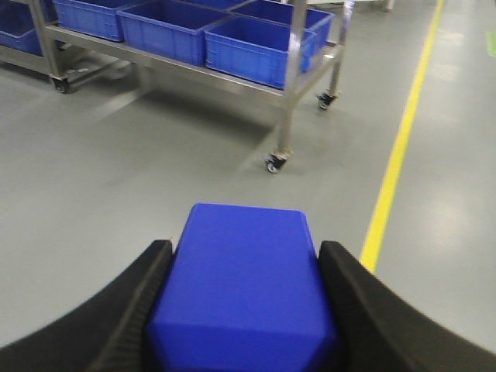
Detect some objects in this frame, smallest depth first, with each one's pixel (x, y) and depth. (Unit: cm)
- blue plastic bin: [252, 49]; 160.6 cm
- blue plastic bin: [176, 30]; 170.8 cm
- blue plastic bin: [96, 18]; 190.7 cm
- metal shelf cart: [48, 63]; 217.9 cm
- metal shelf cart: [56, 60]; 218.0 cm

